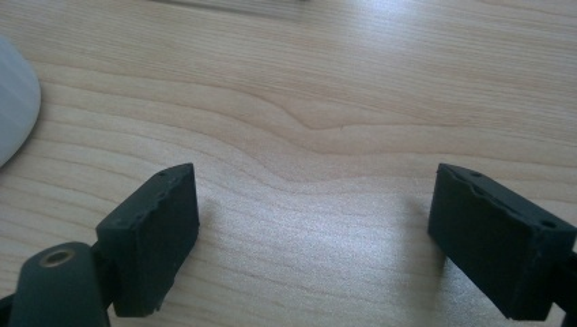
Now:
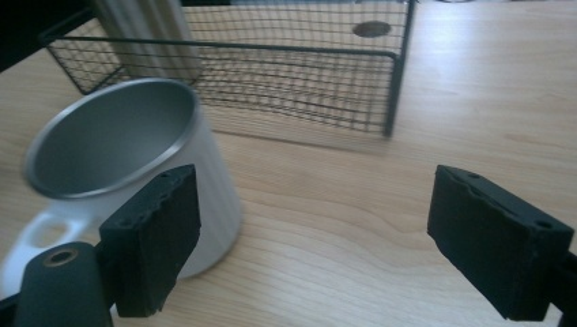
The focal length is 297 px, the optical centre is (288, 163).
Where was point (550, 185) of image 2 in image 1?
[528, 62]
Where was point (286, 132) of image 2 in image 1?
out of view
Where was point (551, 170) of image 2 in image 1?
[531, 42]
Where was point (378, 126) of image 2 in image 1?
out of view
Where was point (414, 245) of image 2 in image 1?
[328, 148]
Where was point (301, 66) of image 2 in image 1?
out of view
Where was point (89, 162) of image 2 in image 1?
out of view
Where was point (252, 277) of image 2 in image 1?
[45, 208]
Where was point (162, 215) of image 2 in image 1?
on the gripper
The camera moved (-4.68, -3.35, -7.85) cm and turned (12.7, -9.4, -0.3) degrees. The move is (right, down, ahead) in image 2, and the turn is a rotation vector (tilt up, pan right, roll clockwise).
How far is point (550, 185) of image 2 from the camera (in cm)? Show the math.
Match in image 1: (528, 62)
Lens distortion: small
Without the rotation = (528, 62) rotated by (-12.7, 9.4, 0.3) degrees = (605, 123)
Shift in y = 123 − 185 = -62 px
Pixels from centre = 123 − 163 = -40 px
Depth = (focal length × move down − pixels from centre × move ahead) ÷ shift = (297 × (-3.35) − (-40) × (-7.85)) ÷ (-62) = (-994.95 − 314) ÷ (-62) = -1308.95 ÷ (-62) = 21.1 cm
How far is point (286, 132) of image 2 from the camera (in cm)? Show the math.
Match in image 1: out of view, so can't triangulate
Depth ≈ 27.8 cm
